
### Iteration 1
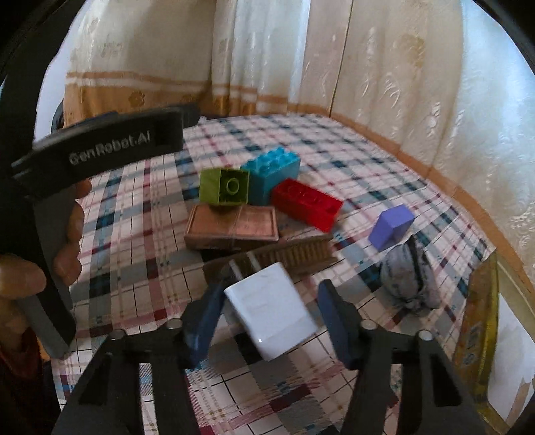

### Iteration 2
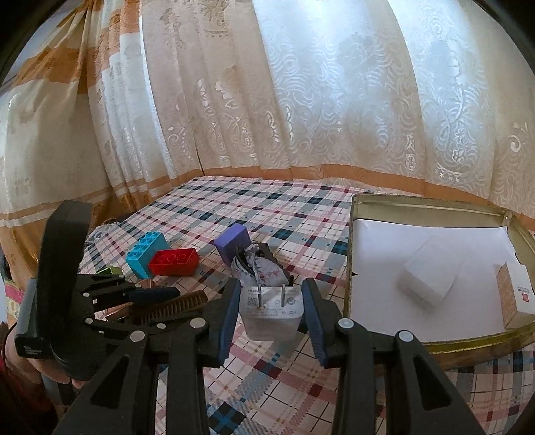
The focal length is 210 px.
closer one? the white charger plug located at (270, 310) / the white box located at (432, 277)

The white charger plug is the nearer one.

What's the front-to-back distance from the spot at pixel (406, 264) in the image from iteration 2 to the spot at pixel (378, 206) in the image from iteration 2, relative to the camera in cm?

About 5.5 centimetres further away.

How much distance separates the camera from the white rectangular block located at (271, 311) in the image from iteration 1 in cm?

It's about 10.5 centimetres away.

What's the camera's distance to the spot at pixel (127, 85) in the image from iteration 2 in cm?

I'd estimate 47.7 centimetres.

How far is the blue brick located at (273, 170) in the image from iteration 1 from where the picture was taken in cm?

Estimated at 18.6 centimetres.

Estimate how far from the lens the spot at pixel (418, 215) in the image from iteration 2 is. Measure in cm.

Roughly 22.4 centimetres from the viewpoint.

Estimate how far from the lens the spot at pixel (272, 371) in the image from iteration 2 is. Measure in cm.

Looks like 13.0 centimetres.

